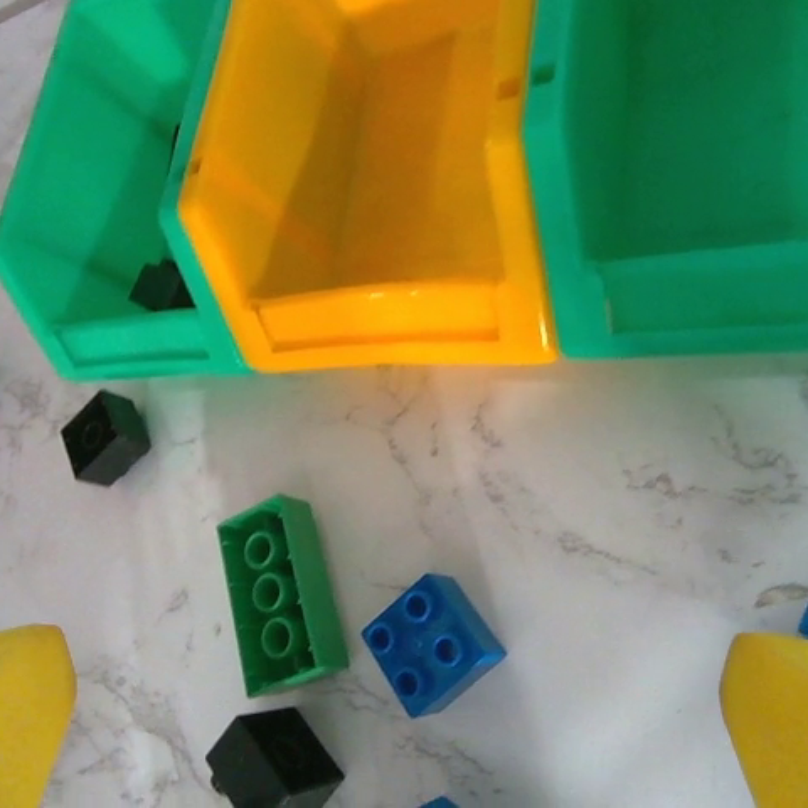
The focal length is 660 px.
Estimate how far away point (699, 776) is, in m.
0.17
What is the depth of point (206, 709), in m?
0.26
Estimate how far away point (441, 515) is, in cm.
23.4
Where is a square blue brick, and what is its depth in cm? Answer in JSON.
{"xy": [433, 645], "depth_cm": 19.6}
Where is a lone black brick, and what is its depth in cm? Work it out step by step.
Location: (276, 758)
Opposite edges: (207, 757), (332, 757)
Span in pixels = 332 - 207 = 125 px
True span: about 4.1 cm
Distance = focal length * true span / span in pixels = 660 * 4.1 / 125 = 21.6 cm
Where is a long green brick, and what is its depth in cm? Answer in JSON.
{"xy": [281, 595], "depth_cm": 22.9}
